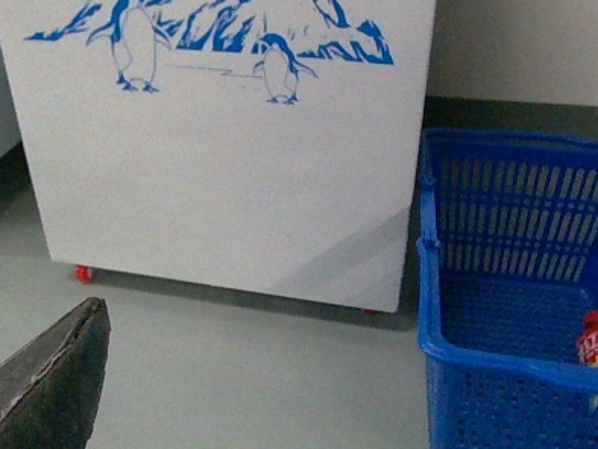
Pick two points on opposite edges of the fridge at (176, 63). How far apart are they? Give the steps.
True size: about 50.5 cm
Edges: (5, 63), (427, 63)
Size in the image = 427 - 5 = 422 px
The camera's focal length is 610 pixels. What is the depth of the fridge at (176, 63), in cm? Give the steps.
Distance from the camera = focal length * true size / size in the image = 610 * 50.5 / 422 = 73.0 cm
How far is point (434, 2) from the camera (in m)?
0.609
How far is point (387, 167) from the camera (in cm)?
71.4
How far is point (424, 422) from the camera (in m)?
0.746
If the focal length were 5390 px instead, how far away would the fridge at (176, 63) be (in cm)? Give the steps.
Distance from the camera = focal length * true size / size in the image = 5390 * 50.5 / 422 = 645.0 cm
